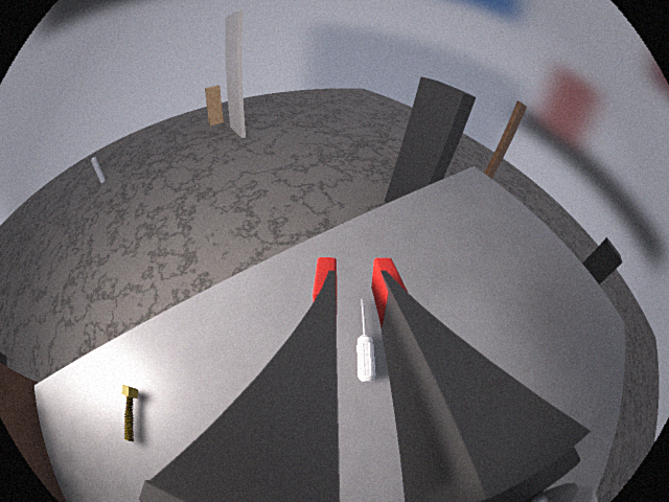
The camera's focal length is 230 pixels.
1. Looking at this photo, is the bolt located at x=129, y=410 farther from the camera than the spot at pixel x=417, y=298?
no
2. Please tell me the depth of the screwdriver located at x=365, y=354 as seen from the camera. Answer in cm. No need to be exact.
Looks like 22 centimetres.
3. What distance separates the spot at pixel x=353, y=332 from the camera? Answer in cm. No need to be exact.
Roughly 25 centimetres.
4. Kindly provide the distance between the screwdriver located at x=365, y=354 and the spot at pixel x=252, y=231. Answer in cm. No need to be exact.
Looks like 130 centimetres.
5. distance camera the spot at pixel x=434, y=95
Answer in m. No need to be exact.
Roughly 1.00 metres from the viewpoint.
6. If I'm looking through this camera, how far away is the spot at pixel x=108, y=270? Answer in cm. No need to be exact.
The depth is 102 centimetres.
